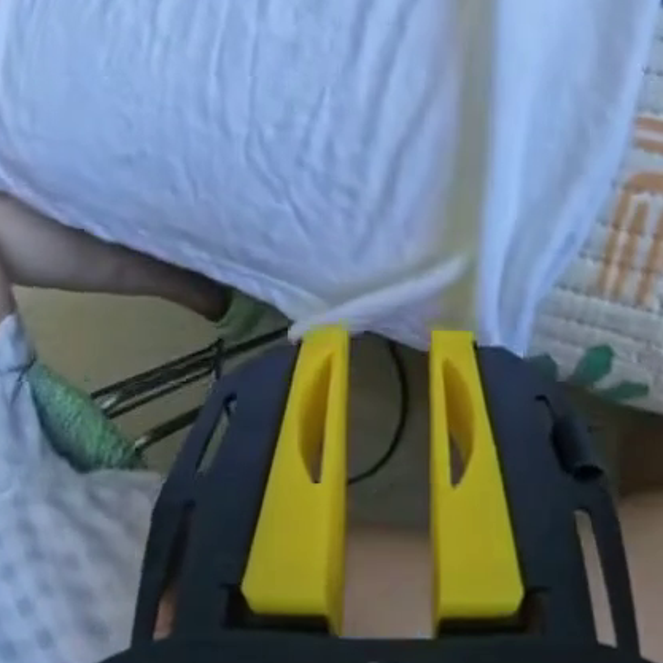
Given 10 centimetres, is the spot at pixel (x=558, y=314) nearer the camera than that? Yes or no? no
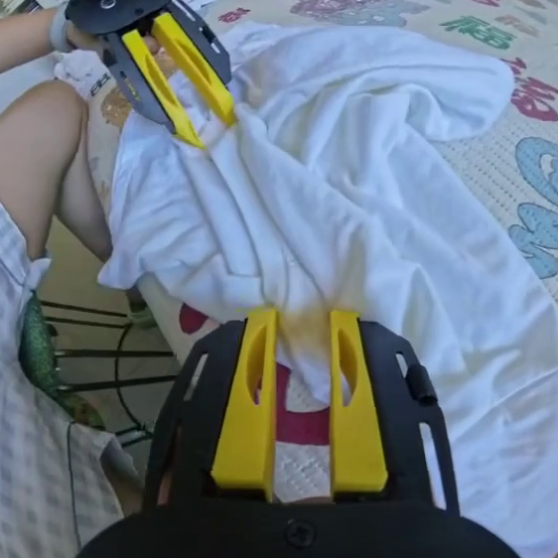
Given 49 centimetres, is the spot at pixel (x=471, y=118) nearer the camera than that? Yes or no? yes
